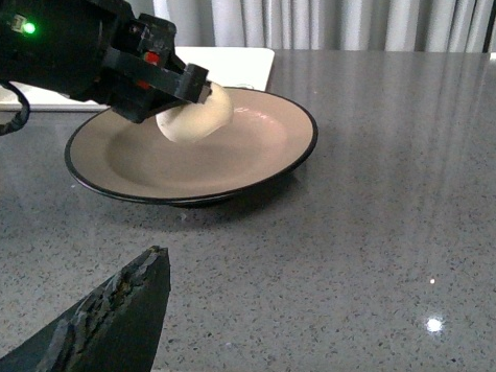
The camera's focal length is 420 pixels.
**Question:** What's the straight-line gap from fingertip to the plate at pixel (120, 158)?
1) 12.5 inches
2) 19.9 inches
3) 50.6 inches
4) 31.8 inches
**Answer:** 1

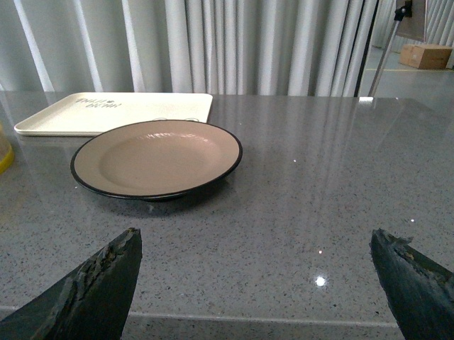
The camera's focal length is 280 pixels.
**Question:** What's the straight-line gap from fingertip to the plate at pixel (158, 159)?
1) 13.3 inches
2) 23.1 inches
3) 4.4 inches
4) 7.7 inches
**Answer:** 1

